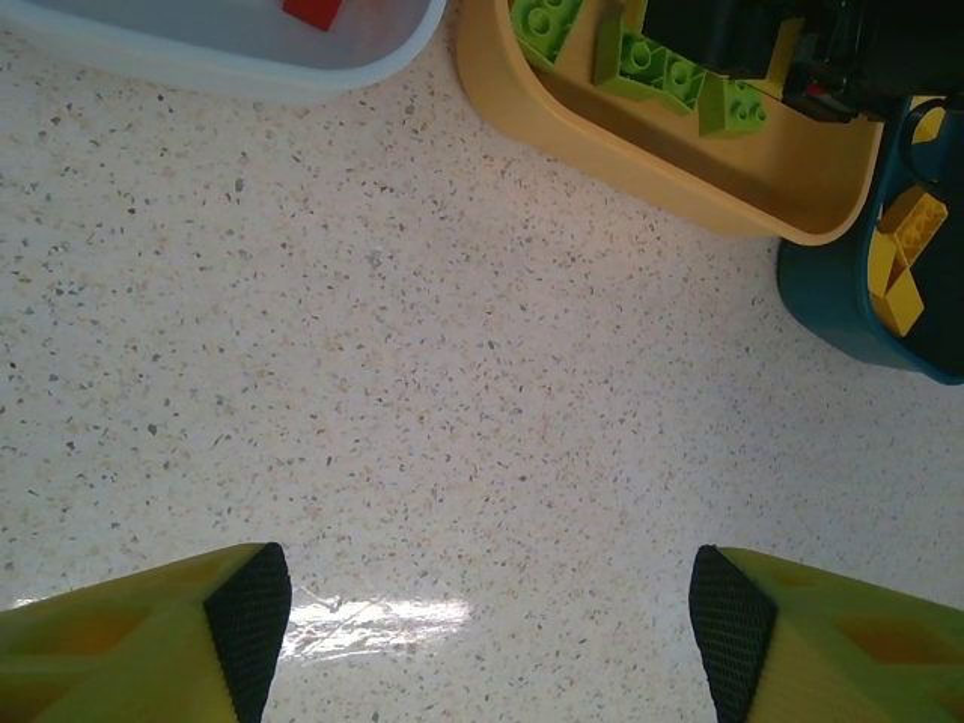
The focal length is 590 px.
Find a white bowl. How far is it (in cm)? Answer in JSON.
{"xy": [139, 38], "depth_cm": 16.5}
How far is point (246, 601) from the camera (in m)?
0.078
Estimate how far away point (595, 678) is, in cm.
34.6
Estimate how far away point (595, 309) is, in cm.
32.6
